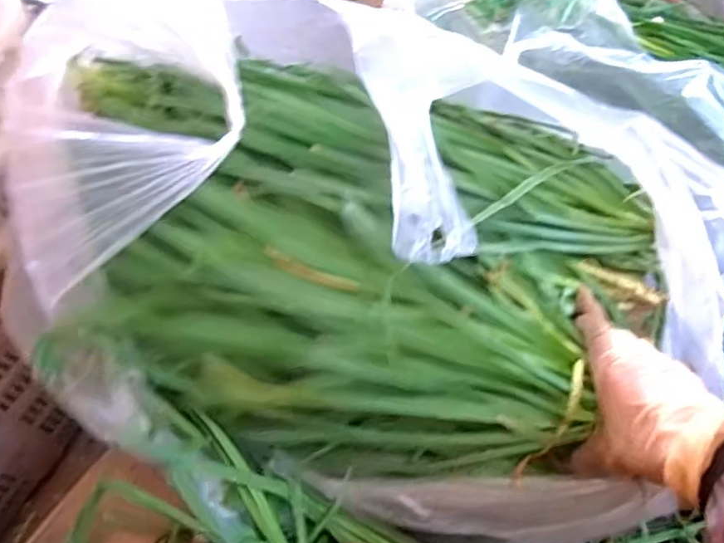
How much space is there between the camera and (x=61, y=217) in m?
0.472

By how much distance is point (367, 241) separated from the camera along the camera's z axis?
16.64 inches

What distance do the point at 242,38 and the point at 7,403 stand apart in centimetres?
47.6

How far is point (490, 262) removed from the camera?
44.5 centimetres

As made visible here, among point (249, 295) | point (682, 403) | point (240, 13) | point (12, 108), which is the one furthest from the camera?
point (240, 13)

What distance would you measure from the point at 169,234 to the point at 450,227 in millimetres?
199

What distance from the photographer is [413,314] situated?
39.5 cm

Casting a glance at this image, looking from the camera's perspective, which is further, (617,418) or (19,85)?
(19,85)

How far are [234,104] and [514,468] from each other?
0.325 meters

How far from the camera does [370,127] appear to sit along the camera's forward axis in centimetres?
50.9

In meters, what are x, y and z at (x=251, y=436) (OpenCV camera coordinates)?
(-0.071, 0.110, 0.445)

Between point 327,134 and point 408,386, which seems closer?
point 408,386

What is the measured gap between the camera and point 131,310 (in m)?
0.443

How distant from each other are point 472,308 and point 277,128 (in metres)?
0.216

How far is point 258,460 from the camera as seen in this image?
1.476ft

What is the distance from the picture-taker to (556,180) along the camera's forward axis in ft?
1.617

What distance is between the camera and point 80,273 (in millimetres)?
447

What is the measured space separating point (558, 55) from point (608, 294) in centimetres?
28.1

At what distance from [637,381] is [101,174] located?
390 millimetres

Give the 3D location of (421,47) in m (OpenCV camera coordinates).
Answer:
(0.052, -0.189, 0.498)

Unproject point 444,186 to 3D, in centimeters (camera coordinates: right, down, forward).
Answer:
(6.4, -6.5, 45.3)

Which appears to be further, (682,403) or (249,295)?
(249,295)

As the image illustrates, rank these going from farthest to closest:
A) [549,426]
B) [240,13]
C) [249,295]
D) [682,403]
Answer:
[240,13]
[249,295]
[549,426]
[682,403]
